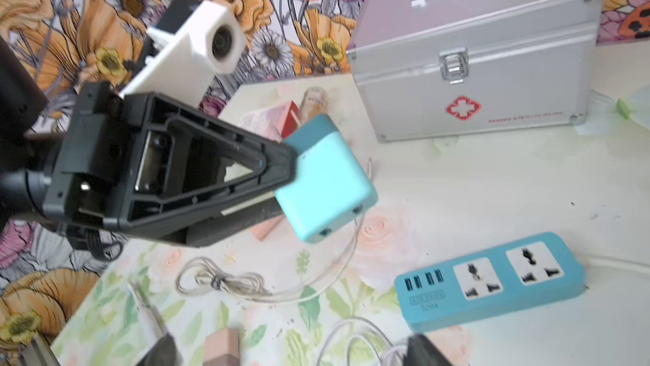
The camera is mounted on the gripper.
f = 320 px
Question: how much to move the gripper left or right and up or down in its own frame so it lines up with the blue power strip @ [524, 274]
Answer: Right by 217 mm, down by 132 mm

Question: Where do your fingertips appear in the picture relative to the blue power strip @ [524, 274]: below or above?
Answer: Below

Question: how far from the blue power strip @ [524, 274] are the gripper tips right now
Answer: About 303 mm

